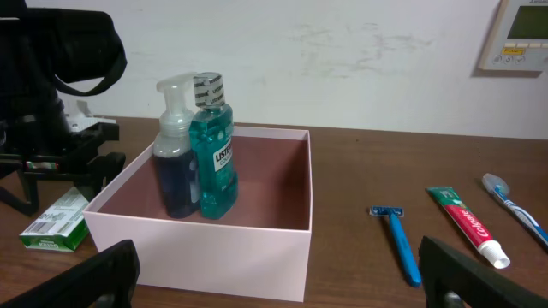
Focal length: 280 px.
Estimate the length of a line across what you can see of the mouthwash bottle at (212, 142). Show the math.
True size ≈ 17.9 cm
Endpoints: (207, 72), (218, 218)
Apparent size = √((218 - 207)² + (218 - 72)²) = 146 px
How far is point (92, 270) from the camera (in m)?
0.073
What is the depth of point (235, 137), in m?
0.392
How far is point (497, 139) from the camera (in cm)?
58.6
